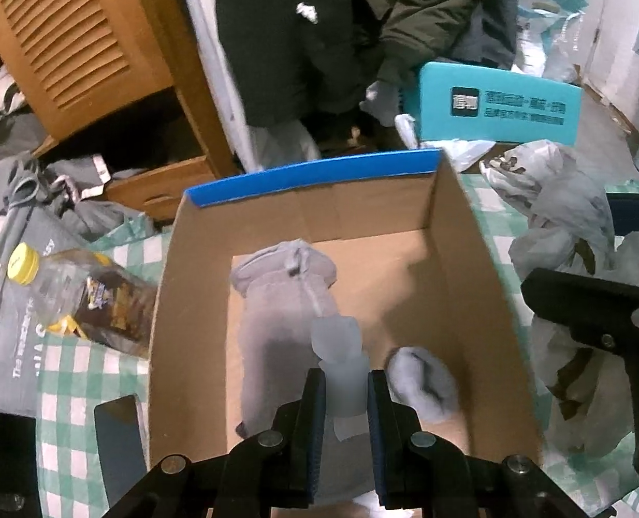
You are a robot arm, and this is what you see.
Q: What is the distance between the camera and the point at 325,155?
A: 31.6 inches.
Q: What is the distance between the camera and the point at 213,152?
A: 27.9 inches.
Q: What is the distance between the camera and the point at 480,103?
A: 16.8 inches.
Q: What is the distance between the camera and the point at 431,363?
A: 8.5 inches.
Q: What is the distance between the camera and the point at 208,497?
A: 2.3 inches.
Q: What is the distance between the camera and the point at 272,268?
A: 10.3 inches.
